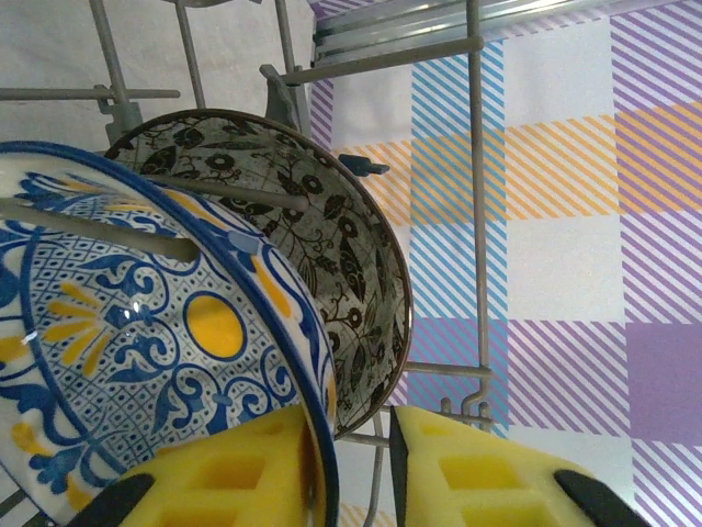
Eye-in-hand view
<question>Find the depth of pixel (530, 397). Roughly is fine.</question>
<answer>Roughly 36 cm.</answer>
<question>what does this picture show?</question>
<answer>A gripper with yellow fingers at a wire dish rack holding two decorated bowls, over a colorful checked surface.</answer>
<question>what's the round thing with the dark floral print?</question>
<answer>a ceramic bowl</answer>
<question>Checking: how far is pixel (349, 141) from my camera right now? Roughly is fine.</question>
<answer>Roughly 45 cm.</answer>
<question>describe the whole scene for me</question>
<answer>Two patterned bowls stand on edge in a grey wire dish rack, one blue, white and yellow and the other with dark flowers. The rack is on a checked cloth or covering with purple, blue and orange stripes. Yellow gripper fingers reach in from the bottom, with the rim of the nearer bowl by the left one.</answer>
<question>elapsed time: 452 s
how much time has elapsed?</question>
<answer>452 s have elapsed.</answer>
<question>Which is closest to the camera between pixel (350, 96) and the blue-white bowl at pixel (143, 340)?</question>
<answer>The blue-white bowl at pixel (143, 340).</answer>
